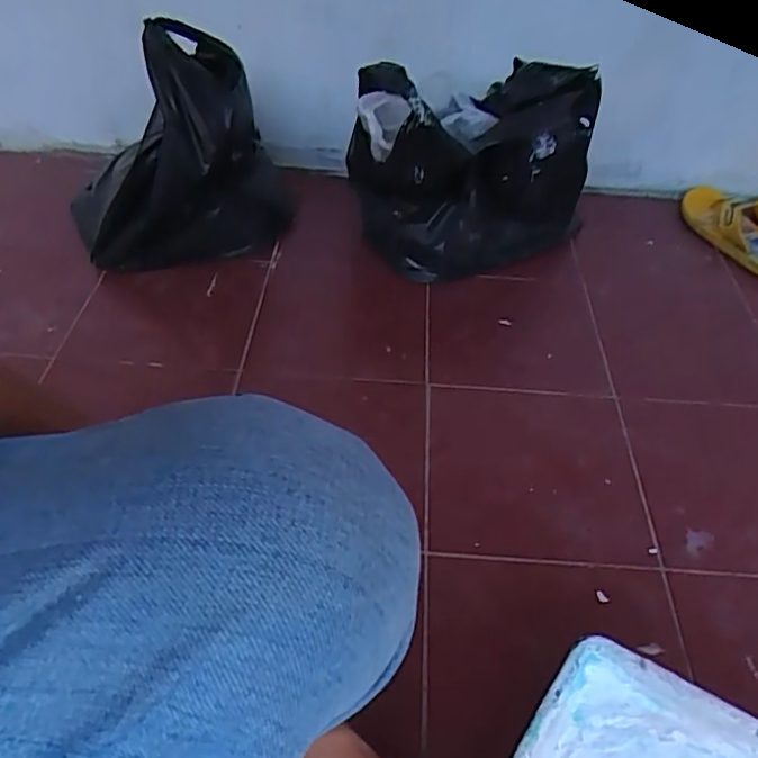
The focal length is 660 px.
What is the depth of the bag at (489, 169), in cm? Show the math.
Endpoints: (346, 169), (587, 169)
Actual size ~ 28.5 cm
Size in the image = 587 - 346 = 241 px
Distance = focal length * actual size / size in the image = 660 * 28.5 / 241 = 78.0 cm
